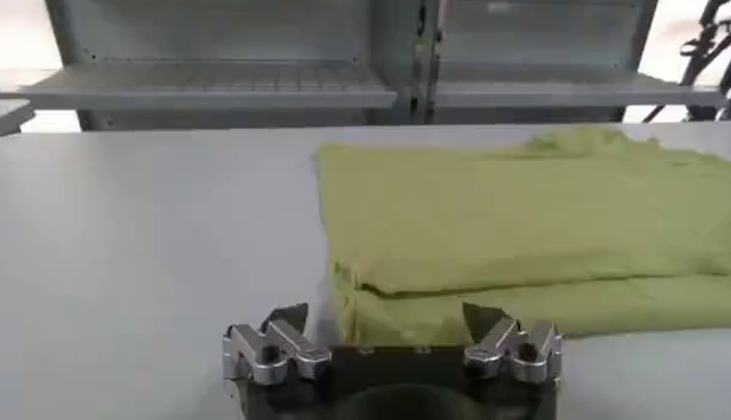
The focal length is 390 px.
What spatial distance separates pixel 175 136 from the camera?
19.24 inches

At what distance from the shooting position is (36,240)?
11.45 inches

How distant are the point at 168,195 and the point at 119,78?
2.796 feet

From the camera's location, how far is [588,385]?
20.2cm

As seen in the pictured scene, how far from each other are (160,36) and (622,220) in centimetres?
129.0

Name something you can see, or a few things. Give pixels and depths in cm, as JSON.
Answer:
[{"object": "shirt", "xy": [517, 218], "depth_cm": 34.5}]

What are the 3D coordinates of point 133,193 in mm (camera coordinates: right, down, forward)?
(-215, -15, 360)

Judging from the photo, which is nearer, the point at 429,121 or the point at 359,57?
the point at 429,121

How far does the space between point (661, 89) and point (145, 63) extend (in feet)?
5.102

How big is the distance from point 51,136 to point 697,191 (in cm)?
73.6

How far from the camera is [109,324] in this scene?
22.3cm

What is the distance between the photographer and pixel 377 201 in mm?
360

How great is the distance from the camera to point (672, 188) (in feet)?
1.364

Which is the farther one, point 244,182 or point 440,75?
point 440,75

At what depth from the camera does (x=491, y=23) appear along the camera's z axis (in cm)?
131.2

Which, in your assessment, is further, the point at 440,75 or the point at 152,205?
the point at 440,75

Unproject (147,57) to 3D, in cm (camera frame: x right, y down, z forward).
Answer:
(-66.4, -46.5, 118.6)

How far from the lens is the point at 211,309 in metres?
0.238
